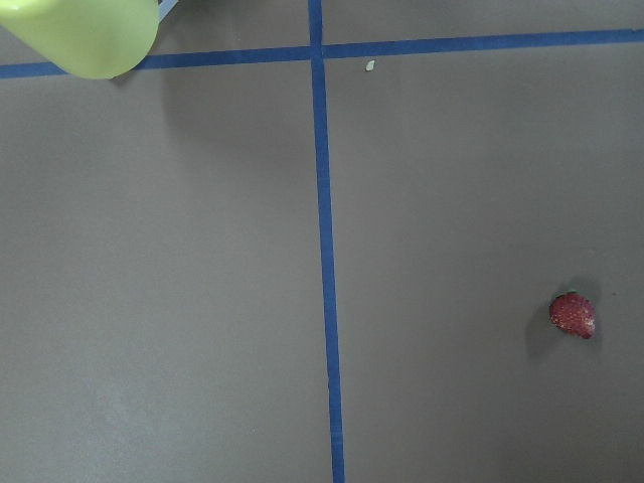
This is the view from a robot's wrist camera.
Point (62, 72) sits 0.348 m from the camera.
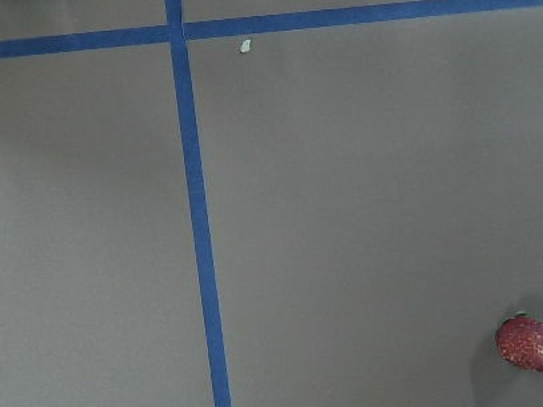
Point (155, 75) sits 0.369 m from the camera.
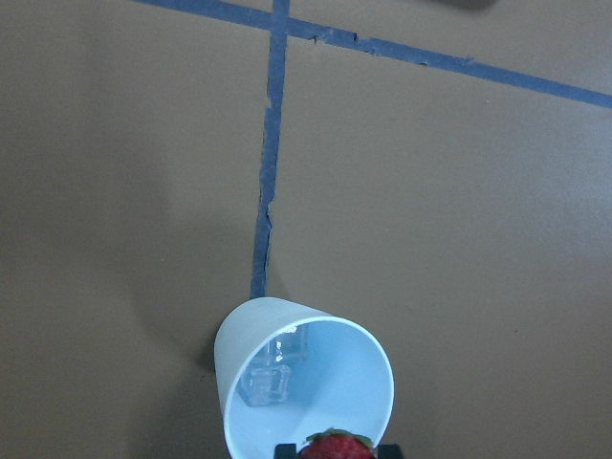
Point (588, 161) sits 0.346 m from the camera.
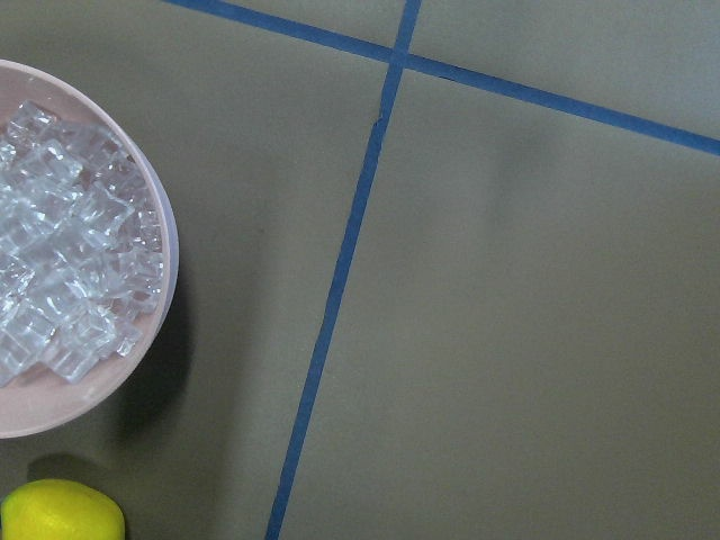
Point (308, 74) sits 0.357 m from the camera.
